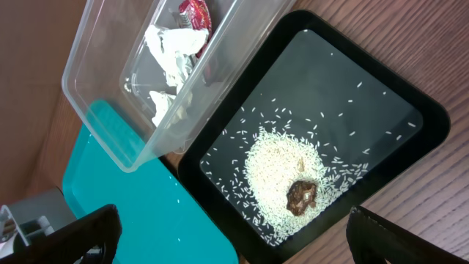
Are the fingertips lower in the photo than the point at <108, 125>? yes
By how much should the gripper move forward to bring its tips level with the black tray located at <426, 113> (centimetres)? 14.6
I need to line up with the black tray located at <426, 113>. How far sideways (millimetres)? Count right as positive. 188
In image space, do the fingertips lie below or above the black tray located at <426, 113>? below
